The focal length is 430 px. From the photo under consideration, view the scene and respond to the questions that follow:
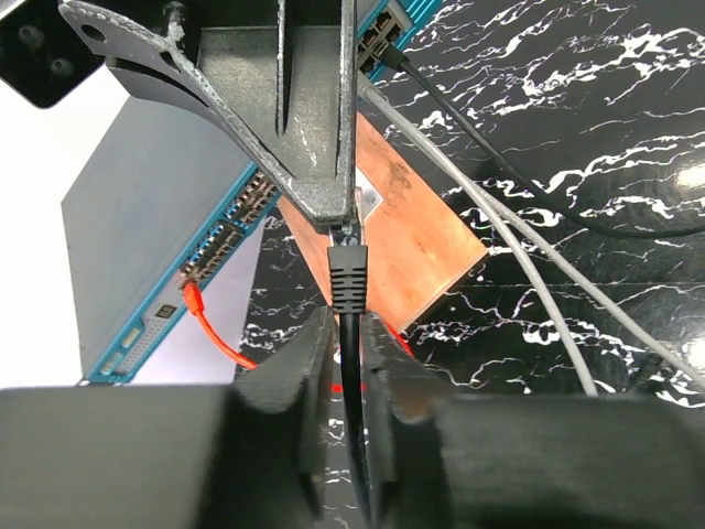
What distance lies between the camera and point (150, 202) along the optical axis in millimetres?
408

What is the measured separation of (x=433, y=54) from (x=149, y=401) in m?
0.73

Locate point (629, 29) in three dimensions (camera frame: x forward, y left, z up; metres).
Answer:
(0.480, -0.311, 0.270)

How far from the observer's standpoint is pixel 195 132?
39.0 cm

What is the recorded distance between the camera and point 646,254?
0.41m

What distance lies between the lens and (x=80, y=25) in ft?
0.49

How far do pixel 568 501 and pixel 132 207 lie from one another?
0.47m

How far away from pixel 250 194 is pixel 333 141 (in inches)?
8.32

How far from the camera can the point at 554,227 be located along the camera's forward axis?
1.546 ft

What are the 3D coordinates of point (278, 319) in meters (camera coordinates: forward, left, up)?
(0.723, 0.128, -0.085)

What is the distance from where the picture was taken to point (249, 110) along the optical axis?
0.473ft

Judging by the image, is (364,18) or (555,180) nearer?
(364,18)

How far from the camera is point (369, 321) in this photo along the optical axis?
0.13 metres

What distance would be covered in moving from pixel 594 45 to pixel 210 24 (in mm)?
512

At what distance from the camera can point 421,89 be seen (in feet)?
2.17

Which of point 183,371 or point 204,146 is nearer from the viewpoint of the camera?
point 204,146

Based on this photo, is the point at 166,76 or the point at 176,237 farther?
the point at 176,237

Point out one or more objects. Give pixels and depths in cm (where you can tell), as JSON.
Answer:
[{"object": "red cable", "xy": [195, 298]}, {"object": "plug", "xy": [348, 273], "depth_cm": 13.6}, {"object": "black cable", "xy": [353, 424]}, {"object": "copper plate", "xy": [424, 226], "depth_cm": 56.8}]
